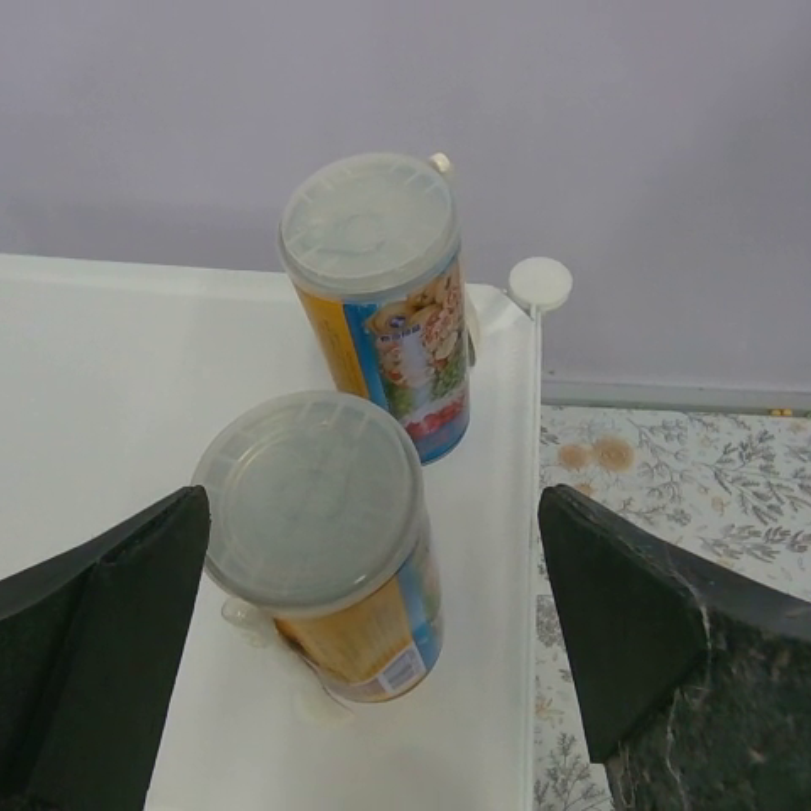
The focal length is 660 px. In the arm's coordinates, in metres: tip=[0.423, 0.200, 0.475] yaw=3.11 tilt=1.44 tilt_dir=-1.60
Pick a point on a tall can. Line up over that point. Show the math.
Tall can: at (369, 240)
Going straight down, the gripper lands at: (381, 536)
Gap right in the image ≈ -0.003 m
Gap up in the image ≈ 0.105 m
Image right, in the arm's axes = (cos(yaw), sin(yaw)) = (cos(3.11), sin(3.11)) = (-1.000, 0.032)
Image up, in the arm's axes = (-sin(yaw), cos(yaw)) = (-0.032, -1.000)
Move = gap right × image right + gap up × image up = -0.003 × (-1.000, 0.032) + 0.105 × (-0.032, -1.000) = (0.000, -0.105) m
Target = tip + move = (0.423, 0.200) + (0.000, -0.105) = (0.423, 0.095) m
Length of the move = √(0.000² + (-0.105)²) = 0.105 m
Lined up before moving (within 0.02 m)? 0.105 ≥ 0.02, so no
